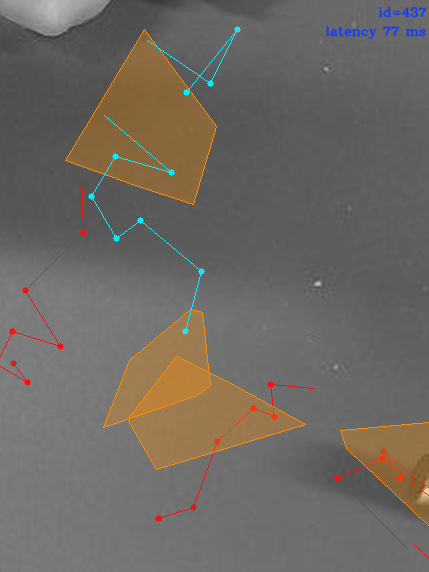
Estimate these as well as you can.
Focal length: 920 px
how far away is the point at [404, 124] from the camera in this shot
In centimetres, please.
41.0 centimeters
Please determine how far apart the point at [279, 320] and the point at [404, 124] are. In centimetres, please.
10.5 centimeters
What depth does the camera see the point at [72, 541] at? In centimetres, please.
39.1 centimeters
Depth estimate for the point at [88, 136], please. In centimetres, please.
41.3 centimeters
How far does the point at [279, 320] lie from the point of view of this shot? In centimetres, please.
40.0 centimeters
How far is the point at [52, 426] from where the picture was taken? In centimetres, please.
39.8 centimeters
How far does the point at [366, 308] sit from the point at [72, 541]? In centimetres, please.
16.1 centimeters
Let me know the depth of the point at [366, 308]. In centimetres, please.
40.0 centimeters
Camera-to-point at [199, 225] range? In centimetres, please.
40.7 centimeters
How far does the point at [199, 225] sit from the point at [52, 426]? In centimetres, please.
10.8 centimeters
